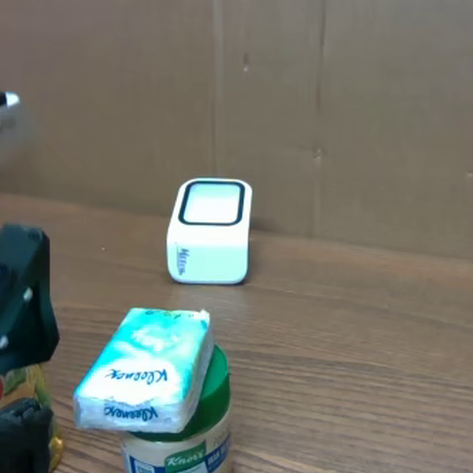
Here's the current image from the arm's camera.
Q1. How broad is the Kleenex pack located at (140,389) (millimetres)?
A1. 55 millimetres

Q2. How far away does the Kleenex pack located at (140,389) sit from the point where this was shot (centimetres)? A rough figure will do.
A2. 21 centimetres

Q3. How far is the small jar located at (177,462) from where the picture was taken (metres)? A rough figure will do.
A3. 0.25 metres

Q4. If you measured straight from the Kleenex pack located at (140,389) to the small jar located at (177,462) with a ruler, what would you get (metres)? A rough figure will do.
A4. 0.06 metres

